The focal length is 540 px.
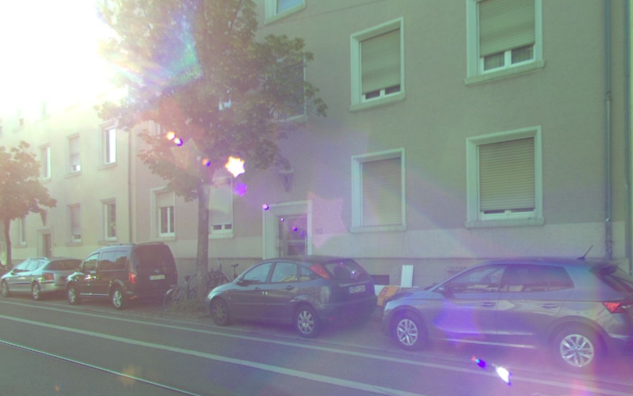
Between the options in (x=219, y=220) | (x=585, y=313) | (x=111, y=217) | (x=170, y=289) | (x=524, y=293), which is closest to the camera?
(x=585, y=313)

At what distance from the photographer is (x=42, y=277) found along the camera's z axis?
60.3 feet

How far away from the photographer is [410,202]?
13000 mm

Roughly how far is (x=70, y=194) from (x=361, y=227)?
56.6 feet

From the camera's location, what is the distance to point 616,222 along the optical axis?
994cm

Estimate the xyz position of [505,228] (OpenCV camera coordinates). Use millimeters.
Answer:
(4004, 644, 11365)

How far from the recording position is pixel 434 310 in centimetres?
811

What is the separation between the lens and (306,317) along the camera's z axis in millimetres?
9860

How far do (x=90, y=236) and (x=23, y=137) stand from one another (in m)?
9.38

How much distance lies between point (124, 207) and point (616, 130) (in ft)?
59.3

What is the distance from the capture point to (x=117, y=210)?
22507 mm

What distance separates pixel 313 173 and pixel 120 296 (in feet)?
20.8

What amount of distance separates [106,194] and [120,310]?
9499 millimetres

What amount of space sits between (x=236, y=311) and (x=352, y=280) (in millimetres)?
2724

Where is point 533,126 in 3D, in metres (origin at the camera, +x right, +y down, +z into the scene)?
(4.47, -1.40, 11.16)

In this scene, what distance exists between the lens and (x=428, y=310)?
820 centimetres

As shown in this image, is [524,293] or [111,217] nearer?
[524,293]

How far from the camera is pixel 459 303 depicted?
7.84 metres

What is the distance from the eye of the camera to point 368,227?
14038mm

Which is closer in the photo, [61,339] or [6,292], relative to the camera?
[61,339]

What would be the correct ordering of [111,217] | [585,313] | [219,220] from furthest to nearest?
[111,217] → [219,220] → [585,313]

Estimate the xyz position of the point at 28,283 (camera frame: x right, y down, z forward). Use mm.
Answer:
(-10120, 2931, 18788)

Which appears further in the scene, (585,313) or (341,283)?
(341,283)
